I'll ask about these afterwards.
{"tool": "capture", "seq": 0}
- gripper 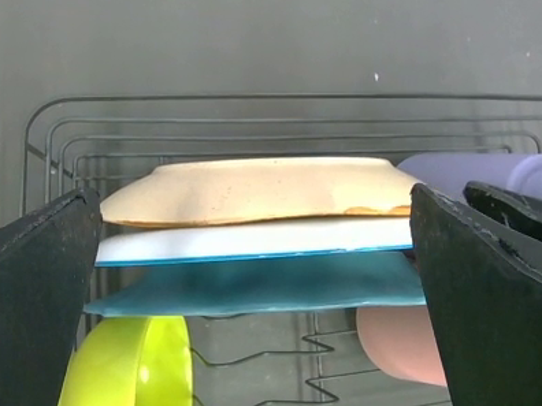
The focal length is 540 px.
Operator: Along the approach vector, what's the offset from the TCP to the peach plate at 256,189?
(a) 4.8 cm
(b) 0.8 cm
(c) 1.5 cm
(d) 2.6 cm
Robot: a
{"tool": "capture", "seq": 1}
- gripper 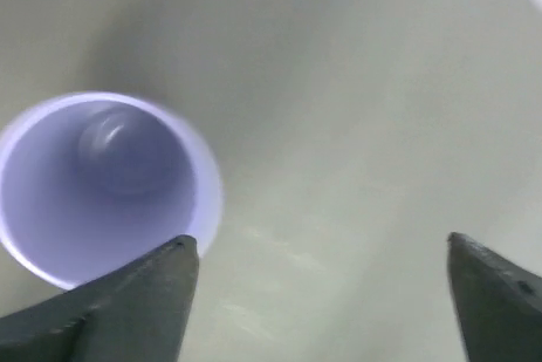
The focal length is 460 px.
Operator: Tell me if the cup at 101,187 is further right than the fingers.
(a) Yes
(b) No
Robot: b
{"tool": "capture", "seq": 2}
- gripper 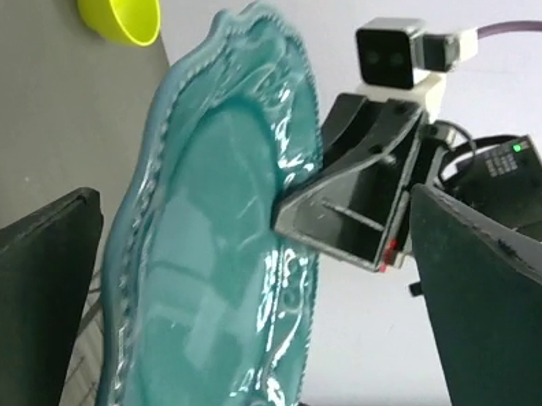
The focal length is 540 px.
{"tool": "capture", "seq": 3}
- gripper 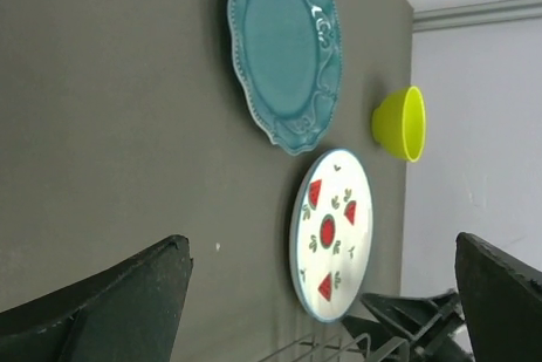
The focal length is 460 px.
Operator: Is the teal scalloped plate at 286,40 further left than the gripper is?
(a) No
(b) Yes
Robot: b
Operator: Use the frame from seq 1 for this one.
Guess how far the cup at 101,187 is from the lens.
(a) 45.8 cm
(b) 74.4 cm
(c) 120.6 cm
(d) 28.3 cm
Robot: d
